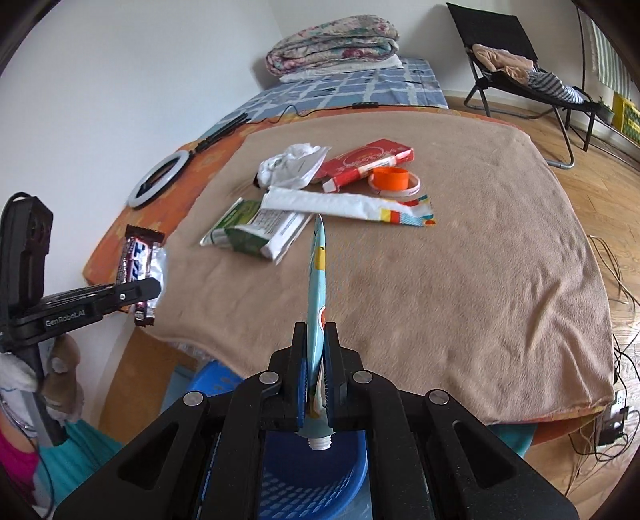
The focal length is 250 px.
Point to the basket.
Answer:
[320, 480]

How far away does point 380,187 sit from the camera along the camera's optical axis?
0.29 meters

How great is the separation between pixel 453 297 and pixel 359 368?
16.5cm

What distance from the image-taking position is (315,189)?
345 mm

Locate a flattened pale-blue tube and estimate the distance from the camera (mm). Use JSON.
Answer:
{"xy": [318, 280], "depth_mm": 111}

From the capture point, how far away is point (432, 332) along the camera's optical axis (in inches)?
7.68

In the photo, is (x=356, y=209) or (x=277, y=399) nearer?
(x=277, y=399)

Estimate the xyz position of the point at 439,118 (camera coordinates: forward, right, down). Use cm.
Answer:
(39.8, 25.9, -30.8)

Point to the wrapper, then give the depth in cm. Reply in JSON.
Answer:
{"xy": [138, 260], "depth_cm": 17.8}

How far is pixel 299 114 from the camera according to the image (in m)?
0.60

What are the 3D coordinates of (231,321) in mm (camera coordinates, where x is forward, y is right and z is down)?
(255, -91, 61)

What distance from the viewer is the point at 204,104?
891 mm

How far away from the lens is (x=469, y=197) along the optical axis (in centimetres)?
26.8

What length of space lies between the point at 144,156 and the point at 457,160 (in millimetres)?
983

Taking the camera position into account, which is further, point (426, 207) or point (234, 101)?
point (234, 101)

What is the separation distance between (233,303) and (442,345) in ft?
0.73

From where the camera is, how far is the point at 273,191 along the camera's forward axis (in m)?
0.28

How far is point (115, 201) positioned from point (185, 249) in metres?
0.60

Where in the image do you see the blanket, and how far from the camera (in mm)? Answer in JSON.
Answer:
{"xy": [480, 260], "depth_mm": 216}

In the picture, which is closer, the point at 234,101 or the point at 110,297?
the point at 110,297

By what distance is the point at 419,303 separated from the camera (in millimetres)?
214
